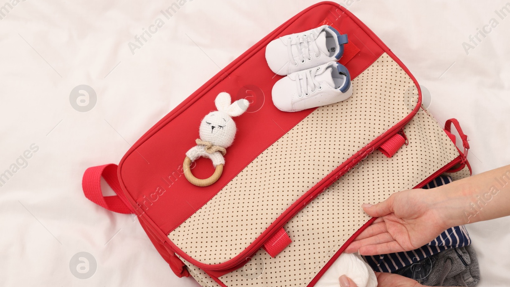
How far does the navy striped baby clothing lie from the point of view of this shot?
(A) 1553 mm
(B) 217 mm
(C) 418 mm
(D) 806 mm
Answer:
D
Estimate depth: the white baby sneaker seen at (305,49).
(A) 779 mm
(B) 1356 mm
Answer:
A
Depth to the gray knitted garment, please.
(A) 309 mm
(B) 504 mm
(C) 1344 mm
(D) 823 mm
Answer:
D
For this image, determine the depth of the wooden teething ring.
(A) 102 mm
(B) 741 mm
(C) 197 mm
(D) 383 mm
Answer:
B
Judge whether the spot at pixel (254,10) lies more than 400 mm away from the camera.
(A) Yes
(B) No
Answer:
A
